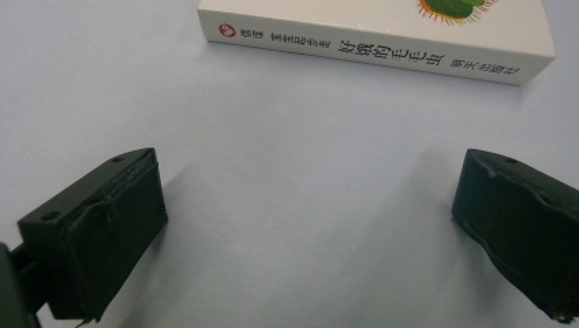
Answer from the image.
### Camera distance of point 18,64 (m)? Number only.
0.111

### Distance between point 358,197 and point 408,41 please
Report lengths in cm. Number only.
6.3

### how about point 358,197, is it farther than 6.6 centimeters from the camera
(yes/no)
Yes

